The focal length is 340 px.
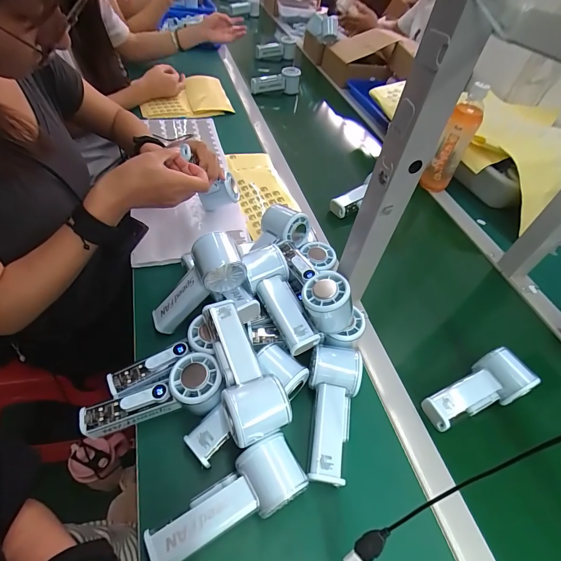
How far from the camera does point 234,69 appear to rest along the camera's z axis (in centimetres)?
132.2

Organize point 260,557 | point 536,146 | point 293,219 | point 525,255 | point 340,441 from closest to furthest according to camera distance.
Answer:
point 260,557
point 340,441
point 293,219
point 525,255
point 536,146

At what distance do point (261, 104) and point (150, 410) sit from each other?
3.409 ft

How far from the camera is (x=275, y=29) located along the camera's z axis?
1713 mm

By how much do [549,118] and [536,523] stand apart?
2.983ft

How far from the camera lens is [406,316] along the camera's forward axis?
129.4 cm

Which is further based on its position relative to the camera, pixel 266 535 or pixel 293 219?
pixel 293 219

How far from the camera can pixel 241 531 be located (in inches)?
13.28

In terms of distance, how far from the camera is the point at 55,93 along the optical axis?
22.57 inches

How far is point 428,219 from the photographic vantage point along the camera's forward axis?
3.051 ft

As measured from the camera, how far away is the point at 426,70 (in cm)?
29.7

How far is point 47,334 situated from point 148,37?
95.4cm

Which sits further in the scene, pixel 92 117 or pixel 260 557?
pixel 92 117

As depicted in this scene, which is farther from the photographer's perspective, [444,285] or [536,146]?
[444,285]

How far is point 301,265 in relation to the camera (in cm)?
45.8

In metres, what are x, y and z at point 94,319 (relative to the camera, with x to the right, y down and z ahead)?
(-0.329, 0.069, 0.607)

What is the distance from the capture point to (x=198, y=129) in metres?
0.865

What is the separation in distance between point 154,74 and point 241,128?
0.871 feet

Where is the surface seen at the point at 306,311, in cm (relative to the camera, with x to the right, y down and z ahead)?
(3.4, 4.0, 44.3)

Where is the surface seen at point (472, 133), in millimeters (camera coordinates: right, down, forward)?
(400, -306, 716)

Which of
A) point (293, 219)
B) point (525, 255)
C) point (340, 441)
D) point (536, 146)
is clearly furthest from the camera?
point (536, 146)

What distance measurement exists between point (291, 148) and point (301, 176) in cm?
13.0

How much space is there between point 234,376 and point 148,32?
1164mm
